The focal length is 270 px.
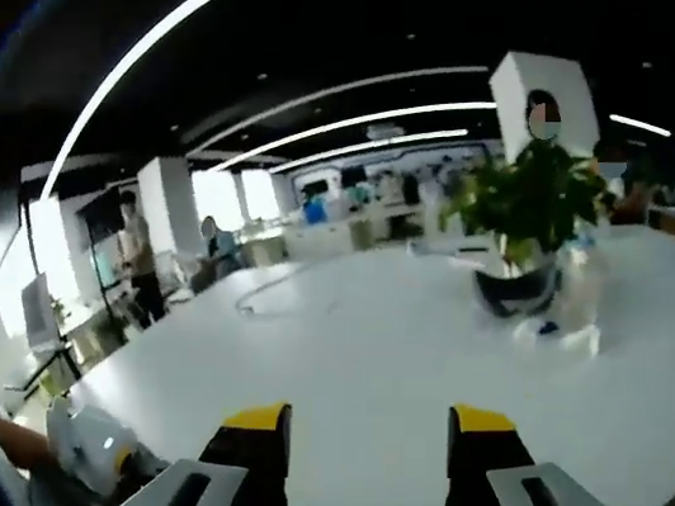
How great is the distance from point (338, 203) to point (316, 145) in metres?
2.150

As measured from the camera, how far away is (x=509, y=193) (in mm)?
438

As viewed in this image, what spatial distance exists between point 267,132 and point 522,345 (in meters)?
5.118

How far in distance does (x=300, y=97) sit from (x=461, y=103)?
2820mm

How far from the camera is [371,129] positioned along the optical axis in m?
4.787

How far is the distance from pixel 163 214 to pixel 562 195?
15.694ft

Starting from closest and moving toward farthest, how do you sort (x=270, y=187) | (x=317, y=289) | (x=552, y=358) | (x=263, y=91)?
(x=552, y=358), (x=317, y=289), (x=263, y=91), (x=270, y=187)

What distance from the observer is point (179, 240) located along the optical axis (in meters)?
3.953

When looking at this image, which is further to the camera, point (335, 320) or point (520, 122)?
point (520, 122)

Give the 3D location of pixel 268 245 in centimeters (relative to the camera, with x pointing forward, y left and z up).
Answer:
(339.2, 89.2, 10.6)

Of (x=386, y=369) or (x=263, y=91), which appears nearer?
(x=386, y=369)

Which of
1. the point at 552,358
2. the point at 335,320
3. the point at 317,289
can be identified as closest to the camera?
the point at 552,358

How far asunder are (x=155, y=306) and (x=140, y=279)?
298 millimetres

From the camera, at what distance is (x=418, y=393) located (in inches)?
12.01

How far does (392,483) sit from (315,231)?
111.15 inches

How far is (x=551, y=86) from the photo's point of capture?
1.702 meters

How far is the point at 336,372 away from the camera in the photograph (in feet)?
1.304

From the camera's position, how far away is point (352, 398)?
328 millimetres

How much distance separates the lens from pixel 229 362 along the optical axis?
493mm

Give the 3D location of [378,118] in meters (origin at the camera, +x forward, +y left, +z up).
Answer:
(4.634, -0.719, 2.588)

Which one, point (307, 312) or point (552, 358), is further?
point (307, 312)

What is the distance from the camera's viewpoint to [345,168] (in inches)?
197.56

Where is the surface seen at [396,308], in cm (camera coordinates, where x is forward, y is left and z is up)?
(57.0, -12.9, -12.2)
